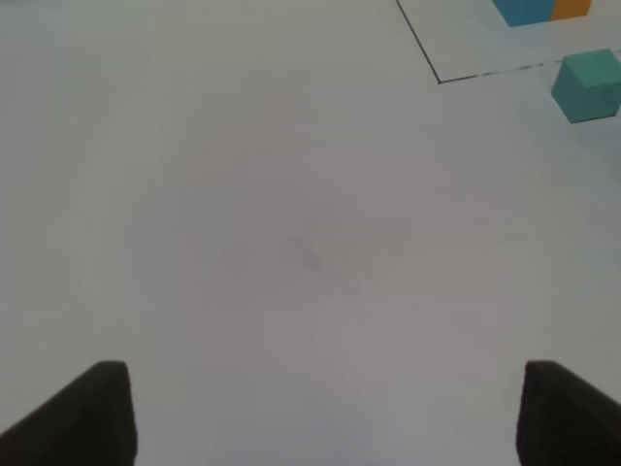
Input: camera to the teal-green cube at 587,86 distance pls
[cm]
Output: about 46.6 cm
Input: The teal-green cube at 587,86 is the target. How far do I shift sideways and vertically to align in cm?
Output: right 21.1 cm; up 0.1 cm
